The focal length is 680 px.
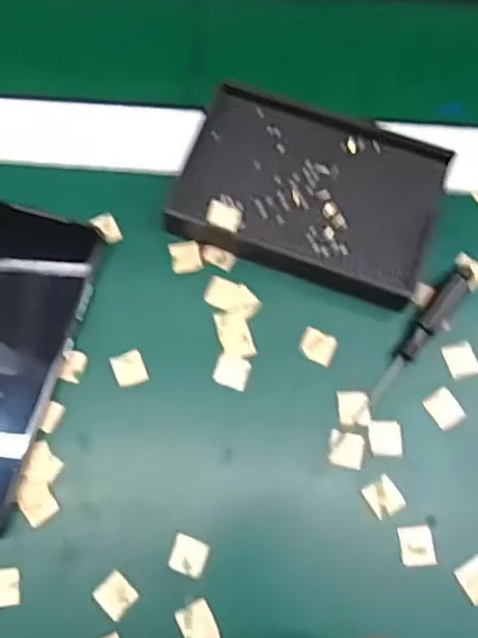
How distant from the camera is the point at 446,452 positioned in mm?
345

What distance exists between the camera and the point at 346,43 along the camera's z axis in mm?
768

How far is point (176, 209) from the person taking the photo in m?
0.354

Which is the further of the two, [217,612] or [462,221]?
[462,221]

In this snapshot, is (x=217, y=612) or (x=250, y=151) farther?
(x=250, y=151)

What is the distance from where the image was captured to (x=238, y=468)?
33.6 centimetres

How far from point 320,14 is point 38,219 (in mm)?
553

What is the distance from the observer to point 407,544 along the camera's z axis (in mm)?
329

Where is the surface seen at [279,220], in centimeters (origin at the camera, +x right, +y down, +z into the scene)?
(2.1, -5.3, 36.0)

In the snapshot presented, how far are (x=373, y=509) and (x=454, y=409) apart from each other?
6.7cm

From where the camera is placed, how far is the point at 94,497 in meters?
0.328

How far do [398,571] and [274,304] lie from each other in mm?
141

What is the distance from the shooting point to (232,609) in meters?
0.317

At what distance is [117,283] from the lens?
0.357 metres

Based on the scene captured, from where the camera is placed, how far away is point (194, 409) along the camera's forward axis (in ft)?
1.123

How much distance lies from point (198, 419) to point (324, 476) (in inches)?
2.67

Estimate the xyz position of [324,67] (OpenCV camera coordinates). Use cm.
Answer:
(10.0, -29.4, 78.9)

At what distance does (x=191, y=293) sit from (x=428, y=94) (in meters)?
0.482

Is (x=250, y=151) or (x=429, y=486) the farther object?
(x=250, y=151)

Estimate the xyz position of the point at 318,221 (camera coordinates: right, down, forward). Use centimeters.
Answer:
(4.2, -5.2, 36.1)

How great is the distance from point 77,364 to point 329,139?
0.184 m
